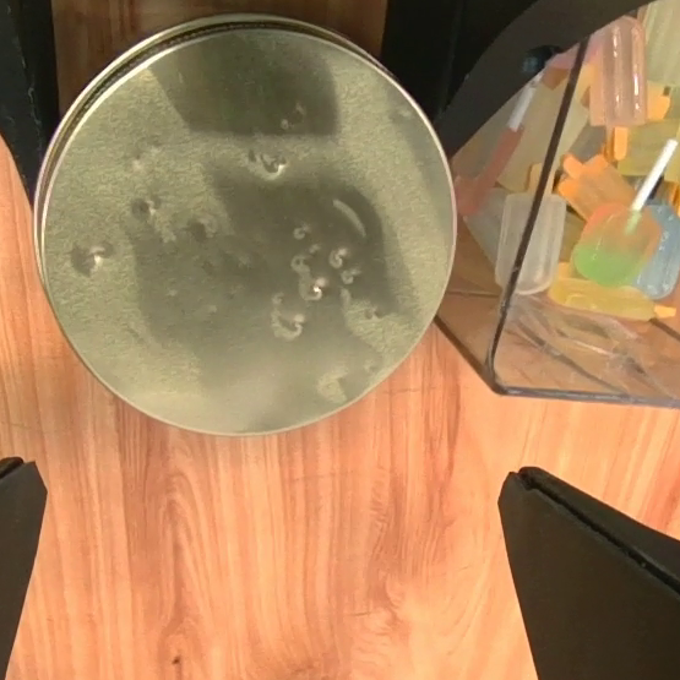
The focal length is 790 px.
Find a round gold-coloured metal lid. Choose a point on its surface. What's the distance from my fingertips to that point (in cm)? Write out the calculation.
Where the fingertips would meet: at (270, 481), depth ~ 14.9 cm
Round gold-coloured metal lid: at (243, 206), depth ~ 15.2 cm
Ahead = object depth - fingertip depth = 15.2 - 14.9 = 0.3 cm
Right of the fingertips ~ -0.5 cm
Down from the fingertips ~ -5.2 cm
Total distance = sqrt(ahead**2 + right**2 + down**2) = sqrt(0.3**2 + (-0.5)**2 + (-5.2)**2) = 5.2 cm
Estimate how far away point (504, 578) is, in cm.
29.7
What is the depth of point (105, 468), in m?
0.247
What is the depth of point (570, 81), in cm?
19.9
